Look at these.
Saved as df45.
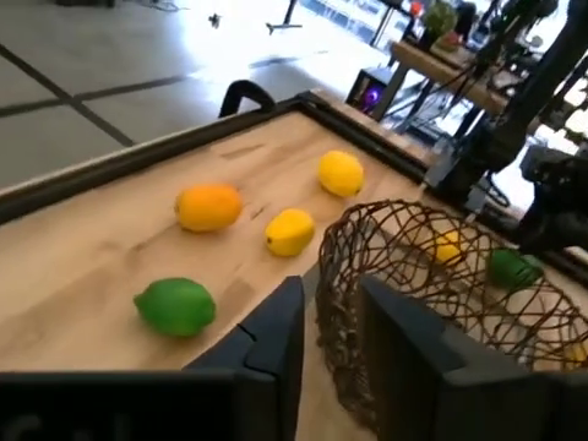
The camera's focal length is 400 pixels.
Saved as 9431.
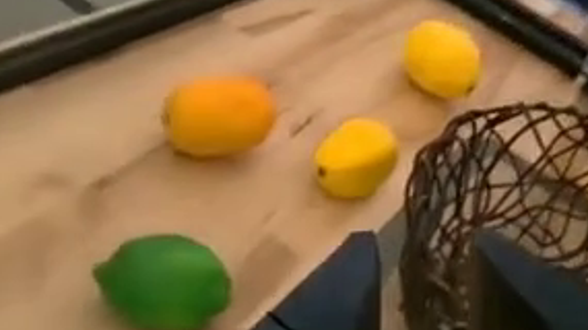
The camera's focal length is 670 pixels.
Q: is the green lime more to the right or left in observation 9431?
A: left
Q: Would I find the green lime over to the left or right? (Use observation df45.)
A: left
